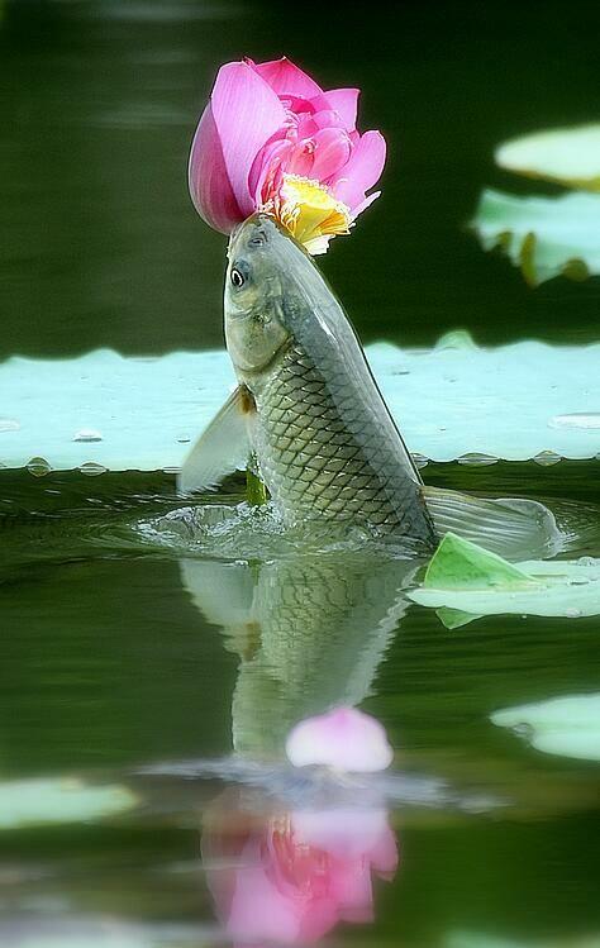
Input: Which is the far one, the pink lotus flower at (282, 153) or the point at (174, 432)?
Output: the point at (174, 432)
Input: Looking from the camera, how much further away is the point at (256, 637) than the point at (574, 809)? Answer in centimetres.
Output: 35 cm
Input: How far apart are the pink lotus flower at (282, 153) and the point at (174, 432) in real space, point to point? Answer in centimetres.
Output: 54 cm
